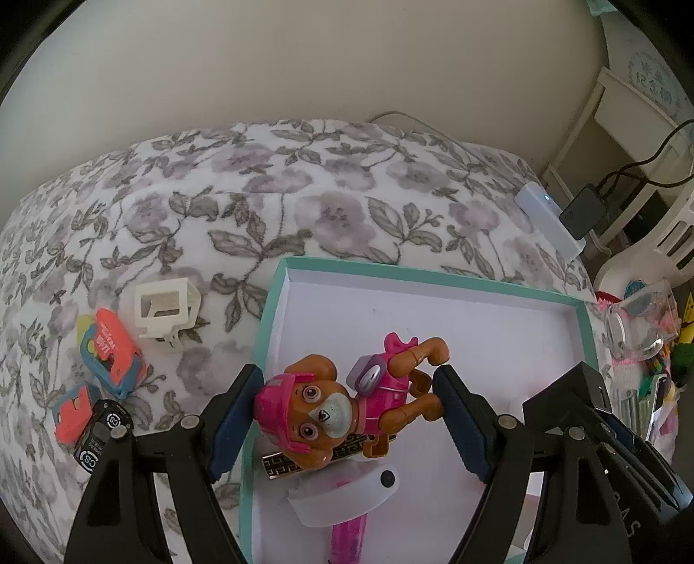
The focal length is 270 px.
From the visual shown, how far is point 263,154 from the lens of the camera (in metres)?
0.277

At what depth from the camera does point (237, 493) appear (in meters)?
0.132

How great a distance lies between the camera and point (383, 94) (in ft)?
1.032

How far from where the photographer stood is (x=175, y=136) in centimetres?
29.8

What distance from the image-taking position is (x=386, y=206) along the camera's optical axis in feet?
0.806

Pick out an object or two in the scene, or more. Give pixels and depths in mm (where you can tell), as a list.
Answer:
- teal-rimmed box lid [499, 287]: 192 mm
- gold patterned bar [286, 467]: 129 mm
- white band [347, 499]
- black cylinder [102, 434]

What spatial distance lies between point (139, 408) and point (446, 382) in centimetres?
21.0

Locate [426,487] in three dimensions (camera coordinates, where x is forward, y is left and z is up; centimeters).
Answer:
(14.2, -5.5, -12.9)

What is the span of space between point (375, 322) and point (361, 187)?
14.8 cm

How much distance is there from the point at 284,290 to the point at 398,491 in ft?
0.531

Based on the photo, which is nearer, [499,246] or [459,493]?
[459,493]

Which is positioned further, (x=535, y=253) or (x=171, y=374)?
(x=535, y=253)

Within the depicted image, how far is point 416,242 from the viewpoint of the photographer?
0.235 m

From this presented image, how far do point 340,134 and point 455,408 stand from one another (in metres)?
0.345

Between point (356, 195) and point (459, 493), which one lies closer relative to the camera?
point (459, 493)

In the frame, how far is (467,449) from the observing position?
72 mm

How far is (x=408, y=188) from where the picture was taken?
268 millimetres

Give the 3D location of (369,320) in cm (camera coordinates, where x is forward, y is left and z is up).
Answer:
(19.4, -1.7, -1.6)
